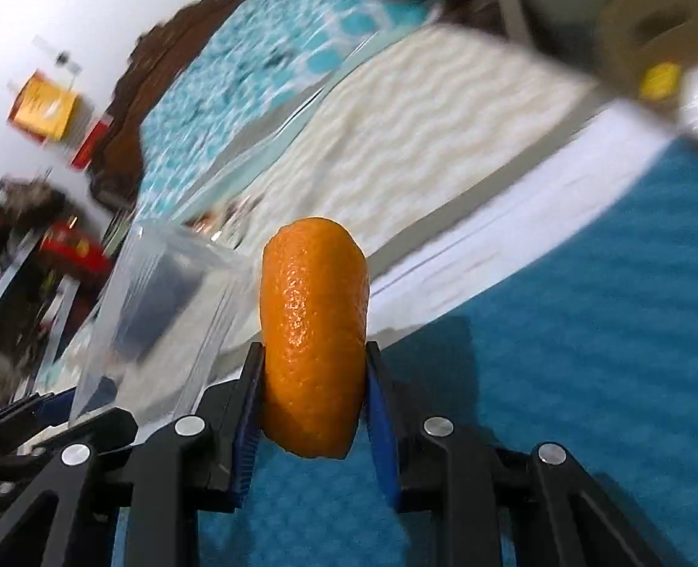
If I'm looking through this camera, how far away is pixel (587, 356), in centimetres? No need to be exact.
Around 10 centimetres
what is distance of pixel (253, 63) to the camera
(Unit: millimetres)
Around 1098 millimetres
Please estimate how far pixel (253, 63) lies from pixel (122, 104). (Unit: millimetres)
Around 1260 millimetres
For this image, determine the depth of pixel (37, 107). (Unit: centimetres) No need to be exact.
Around 152 centimetres
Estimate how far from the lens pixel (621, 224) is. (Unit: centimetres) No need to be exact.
Around 11 centimetres
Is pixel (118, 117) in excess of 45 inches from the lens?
Yes
